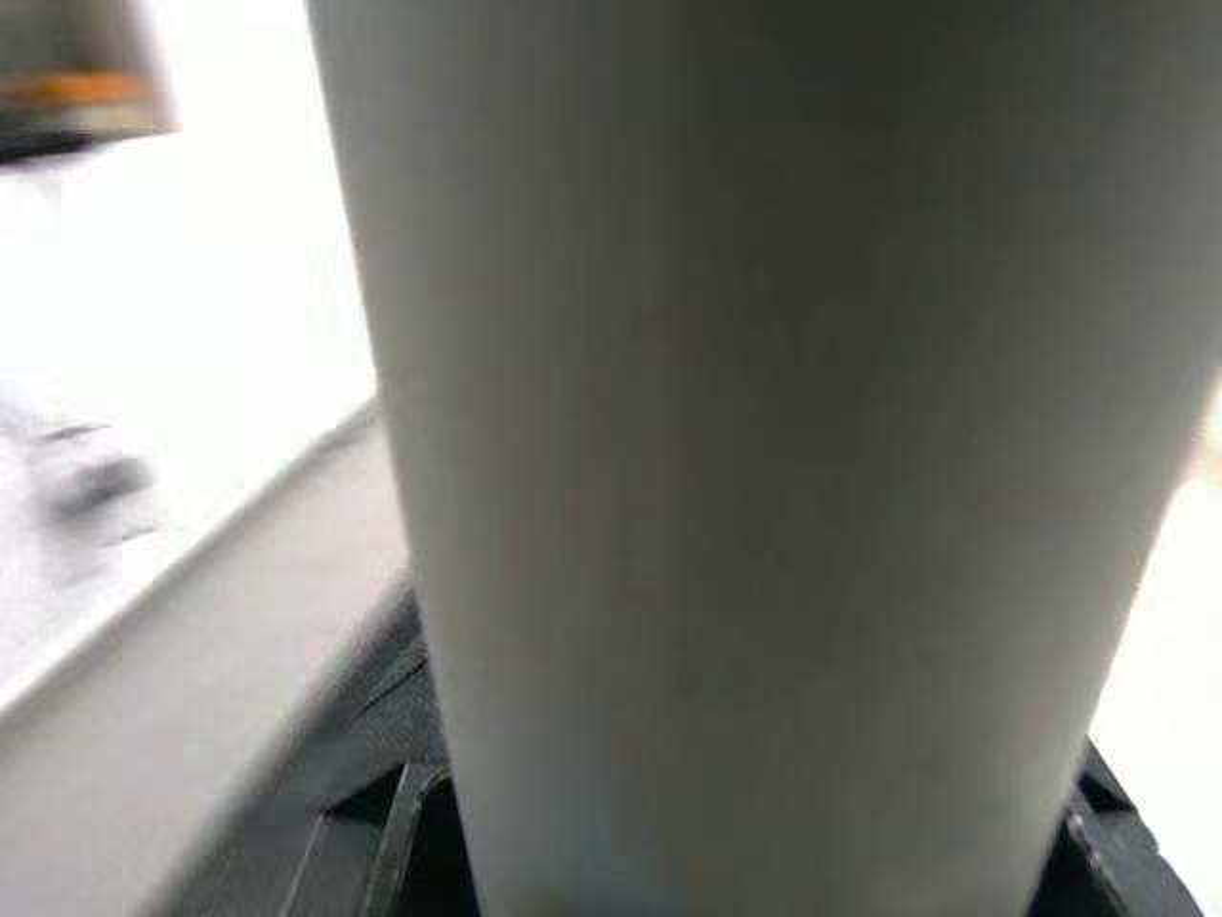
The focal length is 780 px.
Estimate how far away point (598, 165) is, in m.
0.037
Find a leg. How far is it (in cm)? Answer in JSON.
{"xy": [764, 438], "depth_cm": 4.1}
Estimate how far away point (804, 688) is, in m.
0.048
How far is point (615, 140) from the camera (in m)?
0.036
